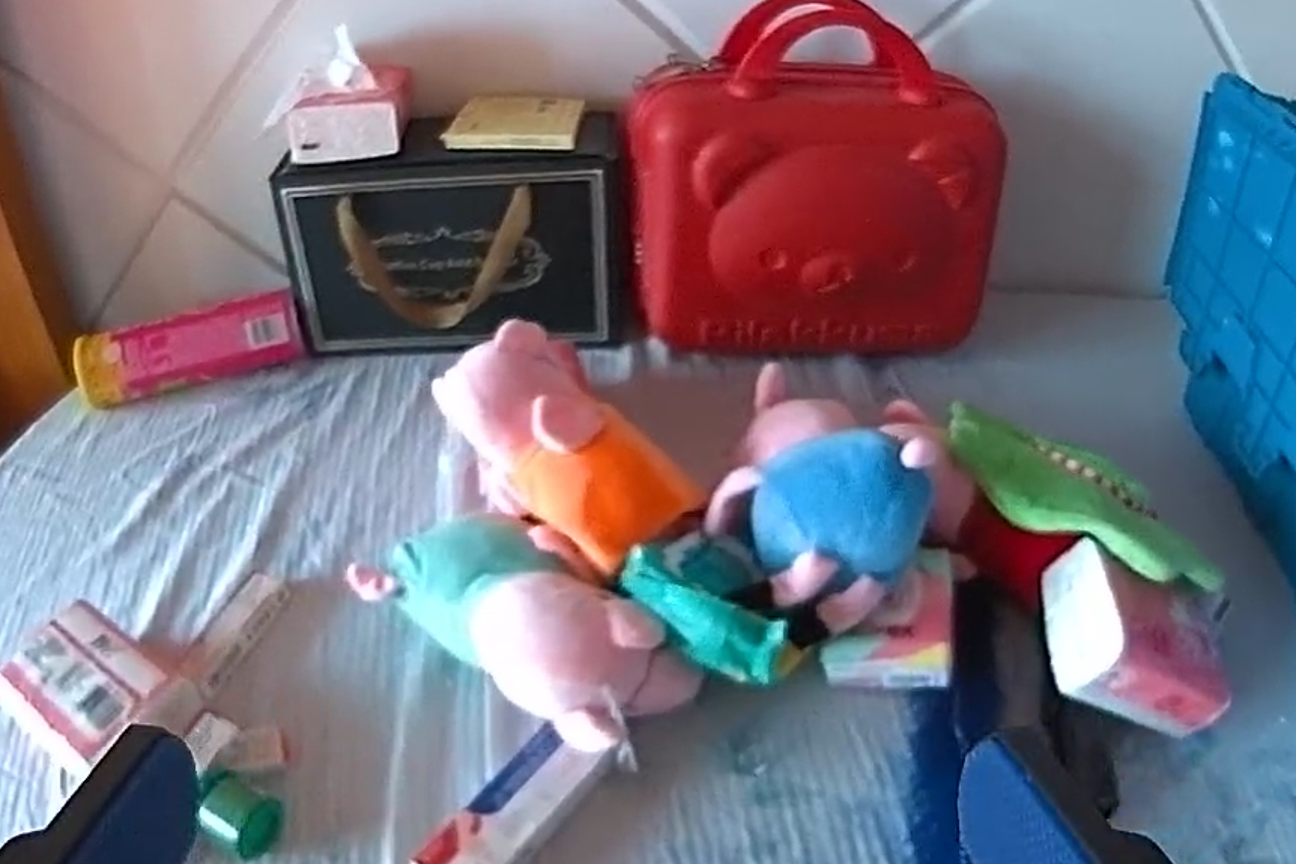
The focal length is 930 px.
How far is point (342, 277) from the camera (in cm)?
75.5
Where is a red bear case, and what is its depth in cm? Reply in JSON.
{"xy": [812, 206], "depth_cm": 65.9}
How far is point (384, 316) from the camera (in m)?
0.781
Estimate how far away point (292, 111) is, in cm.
66.2
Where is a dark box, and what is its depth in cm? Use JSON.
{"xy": [478, 239], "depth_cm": 73.2}
